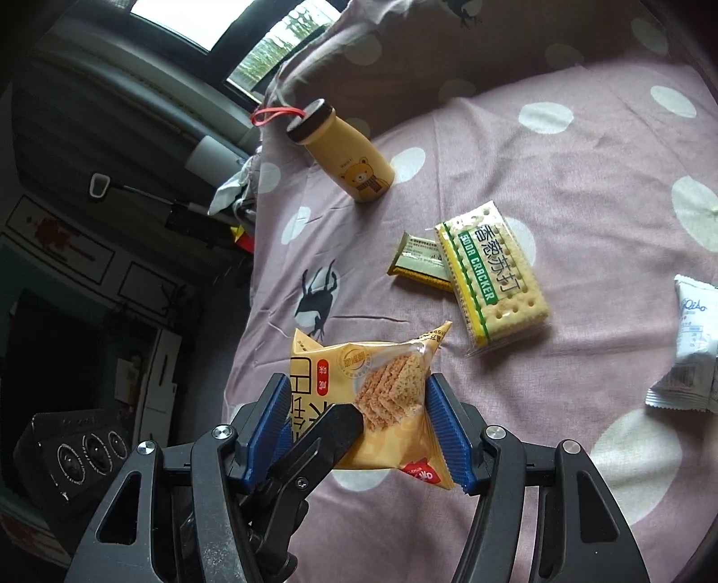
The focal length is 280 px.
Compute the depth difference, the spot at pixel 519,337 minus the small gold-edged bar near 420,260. -7.1 centimeters
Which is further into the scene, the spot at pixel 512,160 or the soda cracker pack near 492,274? The spot at pixel 512,160
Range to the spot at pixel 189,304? 199.6 centimeters
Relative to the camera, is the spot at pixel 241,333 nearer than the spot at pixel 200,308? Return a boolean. True
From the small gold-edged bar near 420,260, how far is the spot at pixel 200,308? 221.8 centimeters
